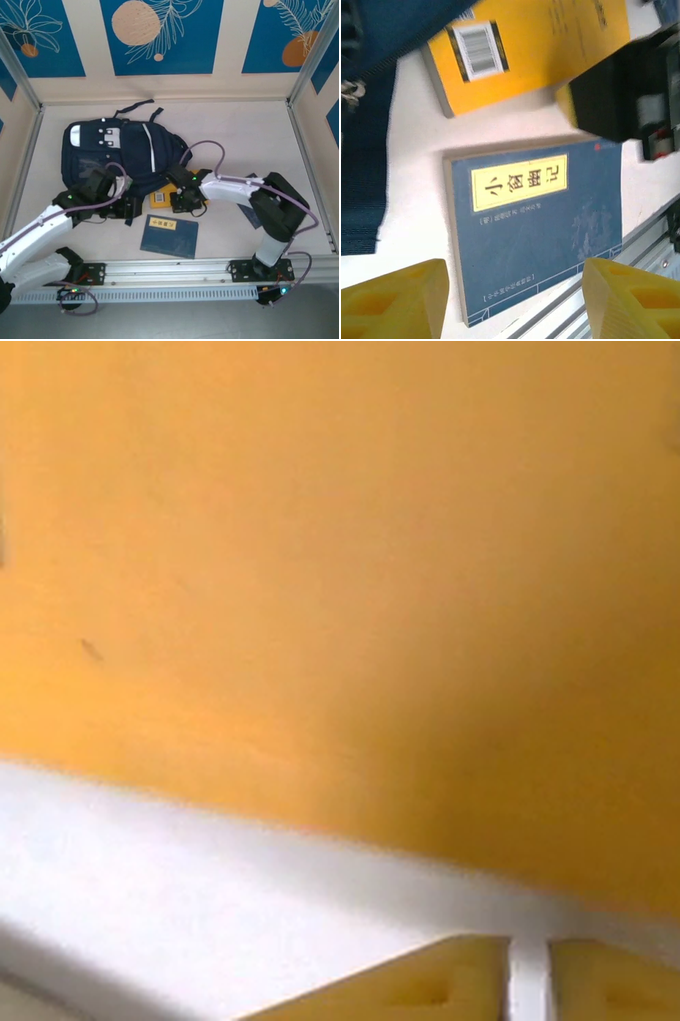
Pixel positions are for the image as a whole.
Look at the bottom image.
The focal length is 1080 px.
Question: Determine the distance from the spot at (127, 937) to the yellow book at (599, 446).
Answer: About 78 mm apart.

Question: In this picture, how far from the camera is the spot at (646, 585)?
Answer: It's 68 mm away.

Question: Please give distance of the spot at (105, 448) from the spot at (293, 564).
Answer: Straight line: 16 mm.

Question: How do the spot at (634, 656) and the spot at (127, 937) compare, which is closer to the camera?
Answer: The spot at (634, 656), I think.

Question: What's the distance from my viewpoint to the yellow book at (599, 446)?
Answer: Maybe 66 mm.

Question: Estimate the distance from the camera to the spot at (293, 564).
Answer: It's 78 mm away.

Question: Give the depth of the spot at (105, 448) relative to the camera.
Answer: The spot at (105, 448) sits about 80 mm away.

